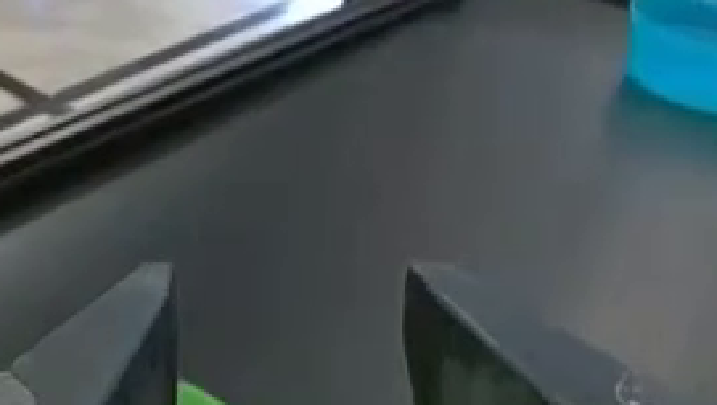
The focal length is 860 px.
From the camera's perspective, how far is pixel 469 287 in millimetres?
102

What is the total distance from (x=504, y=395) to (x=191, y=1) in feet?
8.655

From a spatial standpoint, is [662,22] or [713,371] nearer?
[713,371]

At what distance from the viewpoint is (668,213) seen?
468 millimetres

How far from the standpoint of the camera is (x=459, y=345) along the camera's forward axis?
90mm

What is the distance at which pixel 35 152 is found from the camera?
1.315 ft

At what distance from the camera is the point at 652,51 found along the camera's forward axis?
0.577 meters

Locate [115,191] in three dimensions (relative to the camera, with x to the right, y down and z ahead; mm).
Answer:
(-121, -5, 413)

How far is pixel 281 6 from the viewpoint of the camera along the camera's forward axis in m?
2.643

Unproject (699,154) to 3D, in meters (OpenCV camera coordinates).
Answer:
(0.192, -0.028, 0.529)

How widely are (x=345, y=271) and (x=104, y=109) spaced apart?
161 mm

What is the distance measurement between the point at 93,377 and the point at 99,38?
236.0cm

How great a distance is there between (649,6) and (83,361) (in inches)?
23.83

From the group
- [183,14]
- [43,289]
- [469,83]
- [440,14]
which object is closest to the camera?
[43,289]

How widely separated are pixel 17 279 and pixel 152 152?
0.399 ft

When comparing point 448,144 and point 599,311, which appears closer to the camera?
point 599,311

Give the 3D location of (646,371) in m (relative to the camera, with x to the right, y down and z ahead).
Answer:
(0.109, 0.065, 0.361)

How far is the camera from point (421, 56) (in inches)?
23.59

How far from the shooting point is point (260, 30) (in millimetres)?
2435

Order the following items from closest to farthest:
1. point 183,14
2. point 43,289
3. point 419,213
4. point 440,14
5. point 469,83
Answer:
1. point 43,289
2. point 419,213
3. point 469,83
4. point 440,14
5. point 183,14

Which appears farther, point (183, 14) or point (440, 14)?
point (183, 14)

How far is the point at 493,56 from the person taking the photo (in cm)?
61.4
